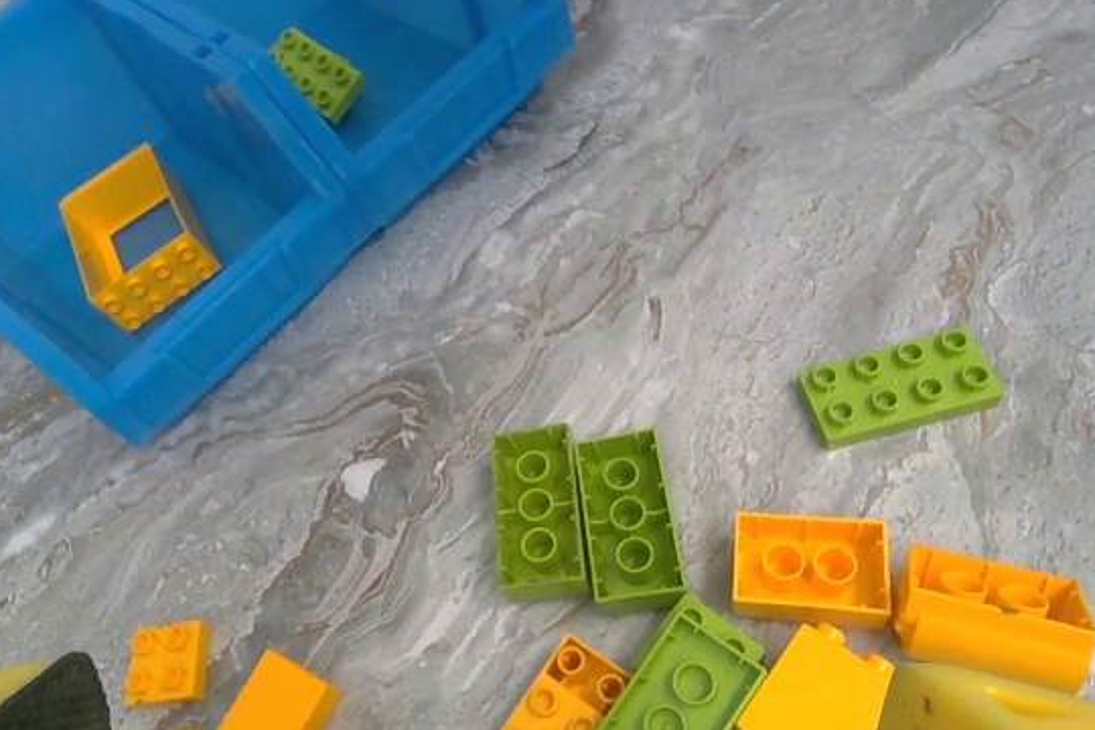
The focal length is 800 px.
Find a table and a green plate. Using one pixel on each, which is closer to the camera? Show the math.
Table: at (828, 167), depth ≈ 36.7 cm
Green plate: at (901, 386), depth ≈ 29.7 cm
Depths: 29.7 < 36.7
Answer: green plate
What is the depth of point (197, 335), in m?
0.361
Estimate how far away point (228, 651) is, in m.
0.332
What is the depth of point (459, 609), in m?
0.313
